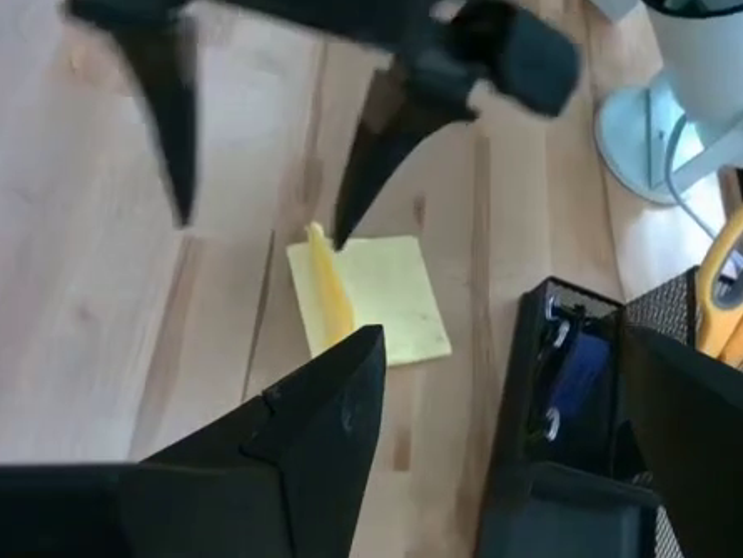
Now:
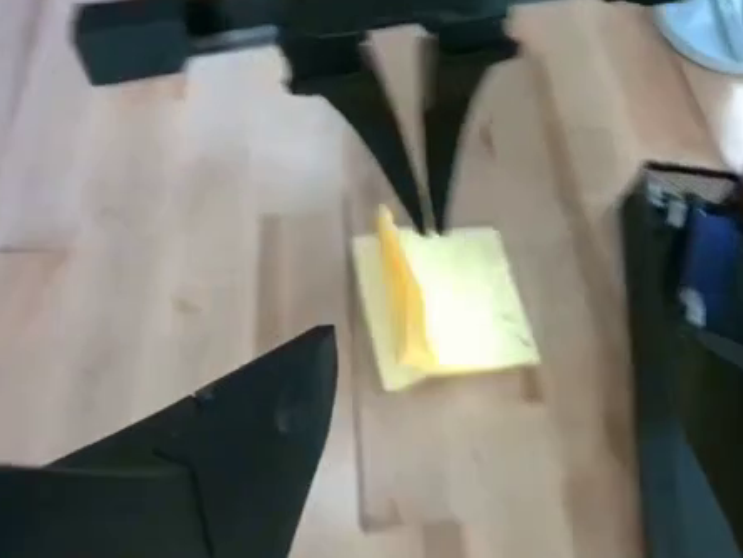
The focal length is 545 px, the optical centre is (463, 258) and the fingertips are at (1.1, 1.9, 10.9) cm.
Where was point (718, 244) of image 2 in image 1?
[589, 363]
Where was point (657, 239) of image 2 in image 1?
[540, 350]
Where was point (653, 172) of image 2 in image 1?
[553, 285]
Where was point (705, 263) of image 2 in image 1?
[573, 377]
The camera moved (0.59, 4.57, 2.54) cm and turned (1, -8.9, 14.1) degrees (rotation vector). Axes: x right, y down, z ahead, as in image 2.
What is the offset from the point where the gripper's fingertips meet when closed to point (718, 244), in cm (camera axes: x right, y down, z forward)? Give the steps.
Same point in image 1: (589, 363)
Lens distortion: small
Corrected for the turn = (589, 363) rotated by (-1, 8.9, -14.1) degrees = (707, 332)
Parallax in y = 332 - 244 = 88 px
Pixels from centre = 332 - 258 = 74 px
Depth = (focal length · move down - pixels from centre · move ahead) / parallax = (545 · 4.57 - 74 · 2.54) / 88 = (2490.65 - 187.96) / 88 = 2302.69 / 88 = 26.2 cm
Right of the camera = (x - centre x) · depth / focal length = (718 - 463) · 26.2 / 545 = 12.3 cm
Down from the camera = (y - centre y) · depth / focal length = (244 - 258) · 26.2 / 545 = -0.7 cm
Offset = (right, down, depth) - fingertips = (12.3, -0.7, 26.2) - (1.1, 1.9, 10.9) = (11.2, -2.6, 15.3) cm
Would closing now pinch that exact spot? no
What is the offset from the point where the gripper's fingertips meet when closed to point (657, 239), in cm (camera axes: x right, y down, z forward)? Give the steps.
Same point in image 1: (540, 350)
Lens distortion: small
Corrected for the turn = (540, 350) rotated by (-1, 8.9, -14.1) degrees = (651, 330)
Parallax in y = 330 - 239 = 91 px
Pixels from centre = 330 - 258 = 72 px
Depth = (focal length · move down - pixels from centre · move ahead) / parallax = (545 · 4.57 - 72 · 2.54) / 91 = (2490.65 - 182.88) / 91 = 2307.77 / 91 = 25.4 cm
Right of the camera = (x - centre x) · depth / focal length = (657 - 463) · 25.4 / 545 = 9.0 cm
Down from the camera = (y - centre y) · depth / focal length = (239 - 258) · 25.4 / 545 = -0.9 cm
Offset = (right, down, depth) - fingertips = (9.0, -0.9, 25.4) - (1.1, 1.9, 10.9) = (7.9, -2.8, 14.5) cm
Would closing now pinch that exact spot? no
